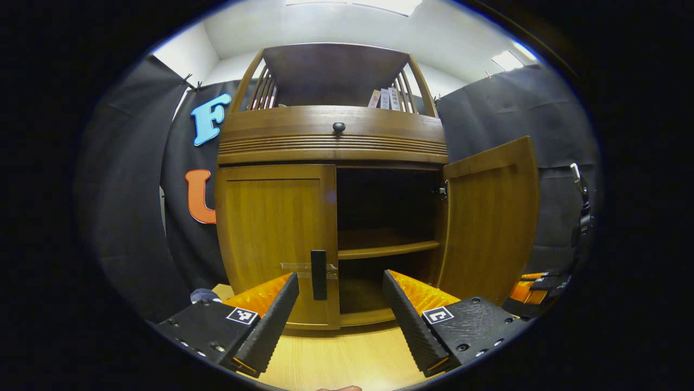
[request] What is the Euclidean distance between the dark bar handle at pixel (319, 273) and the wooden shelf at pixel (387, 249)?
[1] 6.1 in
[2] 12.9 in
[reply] 1
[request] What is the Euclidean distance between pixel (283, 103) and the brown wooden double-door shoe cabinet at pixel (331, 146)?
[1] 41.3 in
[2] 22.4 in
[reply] 2
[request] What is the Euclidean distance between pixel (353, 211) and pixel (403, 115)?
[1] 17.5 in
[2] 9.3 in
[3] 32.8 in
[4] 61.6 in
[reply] 1
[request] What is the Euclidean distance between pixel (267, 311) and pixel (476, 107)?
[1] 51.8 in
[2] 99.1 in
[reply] 1
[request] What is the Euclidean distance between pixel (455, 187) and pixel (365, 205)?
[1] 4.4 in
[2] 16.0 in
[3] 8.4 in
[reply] 2
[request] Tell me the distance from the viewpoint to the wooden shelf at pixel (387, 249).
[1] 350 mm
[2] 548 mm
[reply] 1
